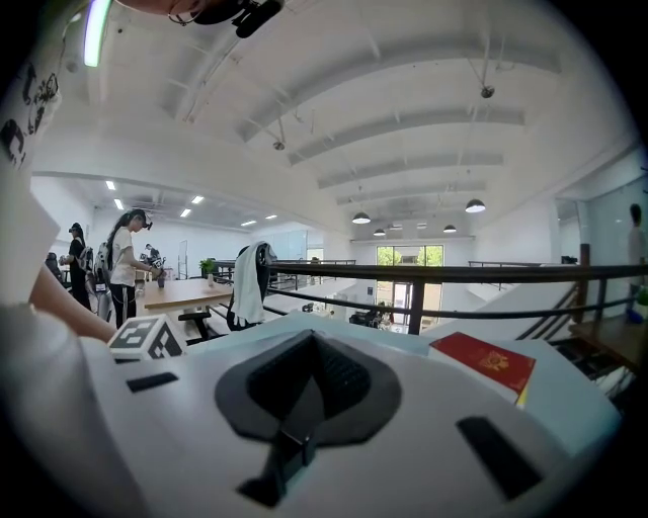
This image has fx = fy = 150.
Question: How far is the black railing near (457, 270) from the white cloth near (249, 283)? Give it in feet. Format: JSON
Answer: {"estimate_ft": 4}

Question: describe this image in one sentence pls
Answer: A wide-angle view from a gripper over a light surface in a bright white hall, with people wearing headgear near a table on the left and a railing overlooking a lower floor.

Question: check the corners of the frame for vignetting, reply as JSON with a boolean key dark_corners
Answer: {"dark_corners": true}

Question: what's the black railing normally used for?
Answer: It keeps people from falling over the edge.

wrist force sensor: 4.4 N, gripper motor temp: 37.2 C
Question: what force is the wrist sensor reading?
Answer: The wrist force sensor reads 4.4 N.

